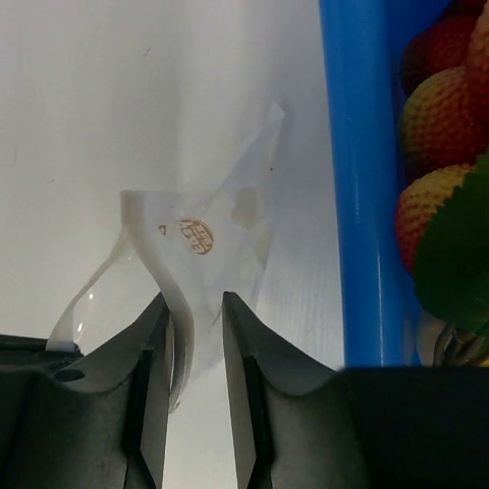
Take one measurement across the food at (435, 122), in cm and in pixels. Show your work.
Physical size ≈ 2.1 cm
Edge pixels: (399, 133), (472, 113)
Apparent size = √((472 − 399)² + (133 − 113)²) = 76 px
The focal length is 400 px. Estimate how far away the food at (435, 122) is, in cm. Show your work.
Depth = focal length × physical size ÷ apparent size = 400 × 2.1 ÷ 76 = 11.1 cm
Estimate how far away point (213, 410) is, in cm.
30.0
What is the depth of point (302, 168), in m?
0.247
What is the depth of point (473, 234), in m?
0.085
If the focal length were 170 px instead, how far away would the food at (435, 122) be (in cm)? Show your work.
Depth = focal length × physical size ÷ apparent size = 170 × 2.1 ÷ 76 = 4.7 cm
